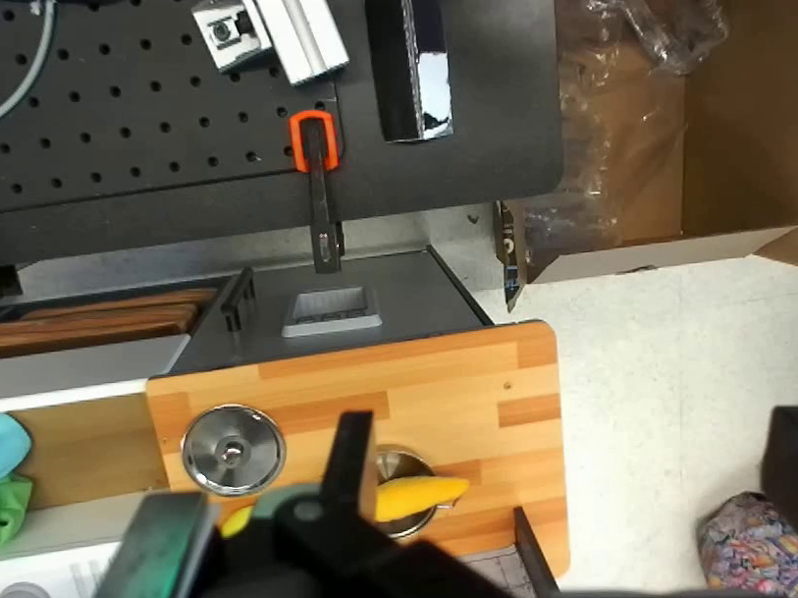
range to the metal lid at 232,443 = 695 mm
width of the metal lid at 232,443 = 97 mm
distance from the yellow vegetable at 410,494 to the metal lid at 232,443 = 179 mm
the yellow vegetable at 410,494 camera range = 691 mm
